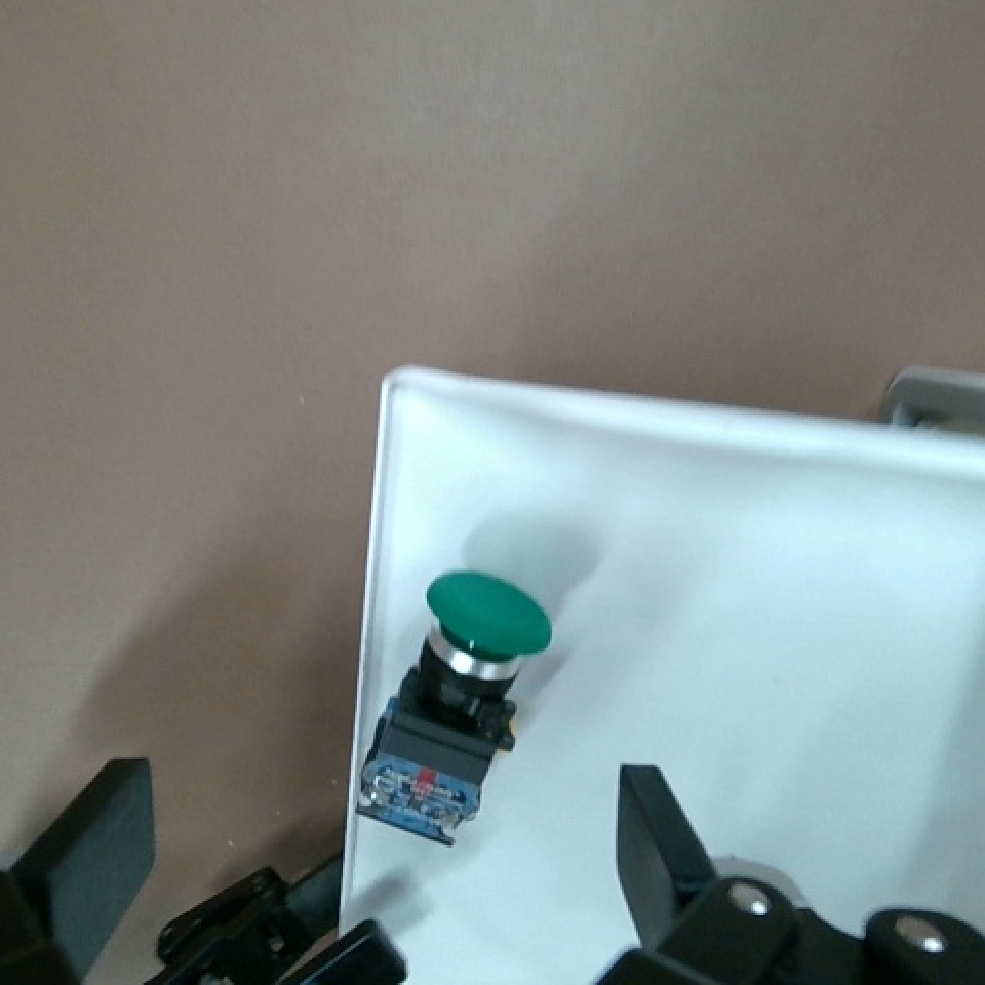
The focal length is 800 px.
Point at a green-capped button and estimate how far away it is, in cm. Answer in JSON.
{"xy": [491, 620], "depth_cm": 23.4}
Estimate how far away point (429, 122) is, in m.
0.291
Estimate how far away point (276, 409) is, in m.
0.324
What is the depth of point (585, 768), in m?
0.266
